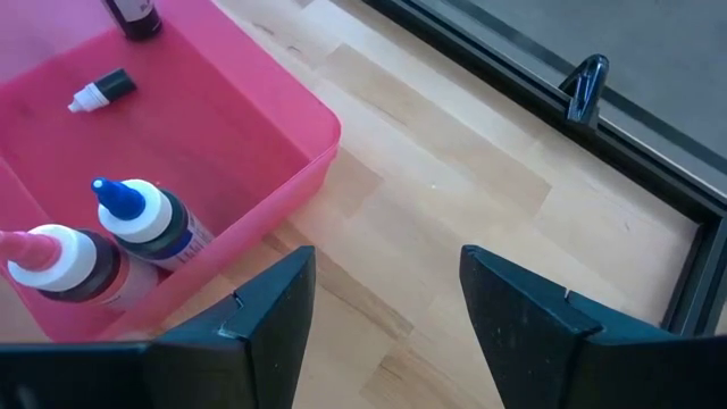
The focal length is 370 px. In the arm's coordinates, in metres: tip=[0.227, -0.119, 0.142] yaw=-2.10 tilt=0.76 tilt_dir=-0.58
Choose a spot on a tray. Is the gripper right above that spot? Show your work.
Tray: at (284, 135)
Going straight down, the gripper lands at: (366, 319)
Offset right in the picture ≈ -0.067 m
Offset up in the picture ≈ 0.140 m
Picture right, in the arm's axes = (cos(yaw), sin(yaw)) = (cos(-2.10), sin(-2.10)) = (-0.505, -0.863)
Picture up, in the arm's axes = (-sin(yaw), cos(yaw)) = (0.863, -0.505)
Move = offset right × picture right + offset up × picture up = -0.067 × (-0.505, -0.863) + 0.140 × (0.863, -0.505) = (0.155, -0.013) m
New position = tip + move = (0.227, -0.119) + (0.155, -0.013) = (0.382, -0.132) m
Distance to move = √(0.155² + (-0.013)²) = 0.156 m
Lined up (within 0.02 m)? 0.156 ≥ 0.02, so no
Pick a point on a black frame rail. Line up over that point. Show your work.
Black frame rail: at (649, 167)
Going straight down, the gripper lands at: (366, 319)
Offset right in the picture ≈ 0.234 m
Offset up in the picture ≈ 0.122 m
Picture right, in the arm's axes = (cos(yaw), sin(yaw)) = (cos(-2.10), sin(-2.10)) = (-0.505, -0.863)
Picture up, in the arm's axes = (-sin(yaw), cos(yaw)) = (0.863, -0.505)
Move = offset right × picture right + offset up × picture up = 0.234 × (-0.505, -0.863) + 0.122 × (0.863, -0.505) = (-0.013, -0.264) m
New position = tip + move = (0.227, -0.119) + (-0.013, -0.264) = (0.214, -0.383) m
Distance to move = √((-0.013)² + (-0.264)²) = 0.264 m
Already lined up (within 0.02 m)? 0.264 ≥ 0.02, so no
